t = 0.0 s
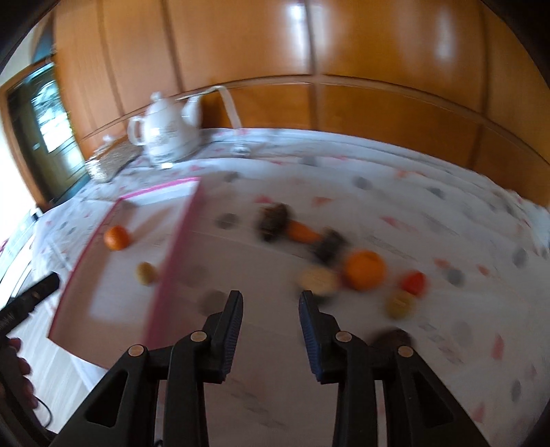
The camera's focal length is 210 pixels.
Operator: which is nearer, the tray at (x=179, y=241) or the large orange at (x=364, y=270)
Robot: The large orange
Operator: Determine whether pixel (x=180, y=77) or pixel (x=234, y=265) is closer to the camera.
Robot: Pixel (x=234, y=265)
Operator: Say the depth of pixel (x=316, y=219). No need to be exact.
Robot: 27 centimetres
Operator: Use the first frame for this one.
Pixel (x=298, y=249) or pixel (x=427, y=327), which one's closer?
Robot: Pixel (x=427, y=327)
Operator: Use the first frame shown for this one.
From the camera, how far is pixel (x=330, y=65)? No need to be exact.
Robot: 30 centimetres
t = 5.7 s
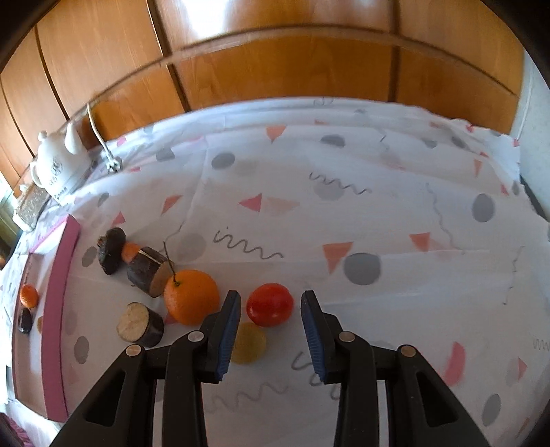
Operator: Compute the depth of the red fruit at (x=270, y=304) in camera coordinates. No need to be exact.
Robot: 13 centimetres
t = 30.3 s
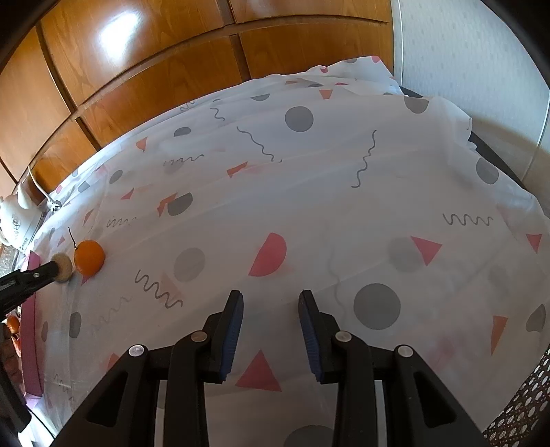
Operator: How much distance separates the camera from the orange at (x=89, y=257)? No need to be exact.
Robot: 16 centimetres
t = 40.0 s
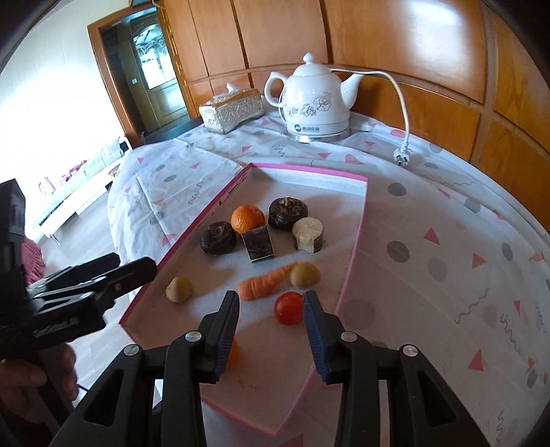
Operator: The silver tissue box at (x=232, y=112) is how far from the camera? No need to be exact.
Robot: 52 centimetres
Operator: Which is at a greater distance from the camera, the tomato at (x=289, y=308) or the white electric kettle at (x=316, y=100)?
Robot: The white electric kettle
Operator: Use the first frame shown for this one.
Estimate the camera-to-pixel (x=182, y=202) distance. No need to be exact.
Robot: 32 centimetres
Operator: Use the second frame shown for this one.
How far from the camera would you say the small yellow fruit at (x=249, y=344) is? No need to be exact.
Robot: 11 centimetres
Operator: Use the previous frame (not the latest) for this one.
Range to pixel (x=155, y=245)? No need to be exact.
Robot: 18 centimetres
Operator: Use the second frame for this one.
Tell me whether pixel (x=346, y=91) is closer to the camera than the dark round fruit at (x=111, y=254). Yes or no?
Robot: No
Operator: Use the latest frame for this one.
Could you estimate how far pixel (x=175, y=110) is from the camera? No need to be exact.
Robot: 336 centimetres
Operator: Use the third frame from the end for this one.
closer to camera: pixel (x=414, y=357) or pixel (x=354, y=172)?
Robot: Pixel (x=414, y=357)
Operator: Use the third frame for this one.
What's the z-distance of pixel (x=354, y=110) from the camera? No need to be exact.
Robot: 18 centimetres
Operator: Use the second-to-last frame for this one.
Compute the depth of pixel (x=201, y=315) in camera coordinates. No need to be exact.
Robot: 13 centimetres
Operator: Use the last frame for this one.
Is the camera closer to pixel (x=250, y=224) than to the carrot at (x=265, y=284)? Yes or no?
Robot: No
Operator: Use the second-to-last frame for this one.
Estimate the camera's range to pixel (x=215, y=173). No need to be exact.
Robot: 22 centimetres
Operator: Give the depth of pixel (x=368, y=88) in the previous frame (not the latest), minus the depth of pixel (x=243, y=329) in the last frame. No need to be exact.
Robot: 8 centimetres
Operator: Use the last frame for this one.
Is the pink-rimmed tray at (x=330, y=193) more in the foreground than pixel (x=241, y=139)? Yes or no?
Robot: Yes
